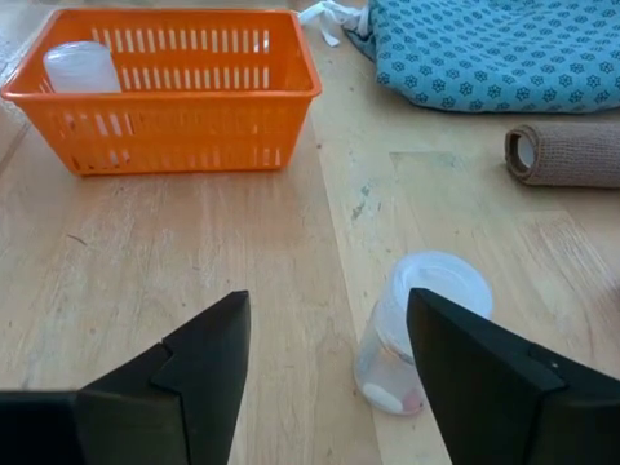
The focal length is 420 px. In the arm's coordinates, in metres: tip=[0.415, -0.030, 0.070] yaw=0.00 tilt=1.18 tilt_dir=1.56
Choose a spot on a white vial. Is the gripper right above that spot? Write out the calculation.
White vial: pixel (80, 69)
Where the gripper would land: (308, 416)
Gap right in the picture ≈ -0.112 m
Gap up in the picture ≈ 0.136 m
Picture right, in the arm's axes = (cos(yaw), sin(yaw)) = (cos(0.00), sin(0.00)) = (1.000, 0.000)
Picture up, in the arm's axes = (-sin(yaw), cos(yaw)) = (0.000, 1.000)
Move = gap right × picture right + gap up × picture up = -0.112 × (1.000, 0.000) + 0.136 × (0.000, 1.000) = (-0.112, 0.136) m
New position = tip + move = (0.415, -0.030) + (-0.112, 0.136) = (0.303, 0.106) m
Length of the move = √((-0.112)² + 0.136²) = 0.176 m
Lined up (within 0.02 m)? 0.176 ≥ 0.02, so no
